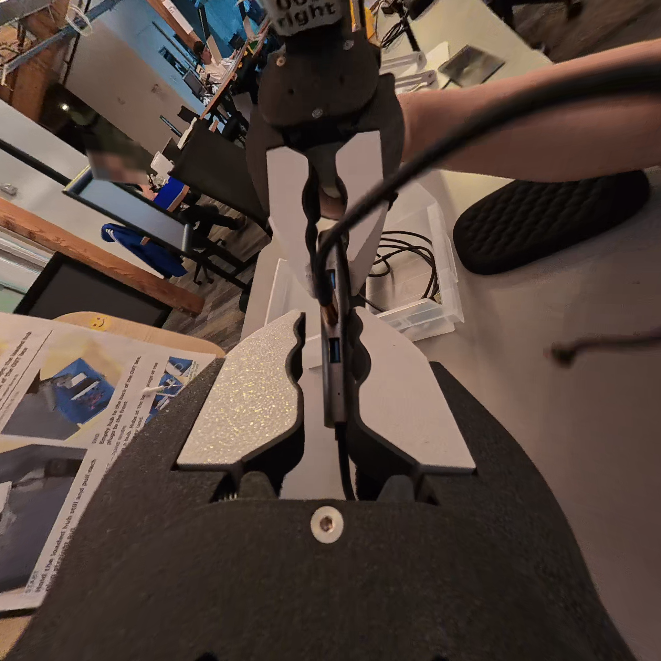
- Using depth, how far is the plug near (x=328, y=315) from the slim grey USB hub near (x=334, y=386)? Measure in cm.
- ~3.6 centimeters.
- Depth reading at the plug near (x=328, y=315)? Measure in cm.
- ~14.2 centimeters.
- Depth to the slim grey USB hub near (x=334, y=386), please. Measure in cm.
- ~13.6 centimeters.
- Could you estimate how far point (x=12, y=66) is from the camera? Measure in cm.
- ~381.3 centimeters.
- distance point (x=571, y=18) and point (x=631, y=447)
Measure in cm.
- ~217.0 centimeters.
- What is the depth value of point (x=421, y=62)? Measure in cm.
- ~74.9 centimeters.
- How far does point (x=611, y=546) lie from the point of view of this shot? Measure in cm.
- ~20.8 centimeters.
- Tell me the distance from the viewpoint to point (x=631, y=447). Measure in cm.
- ~22.3 centimeters.
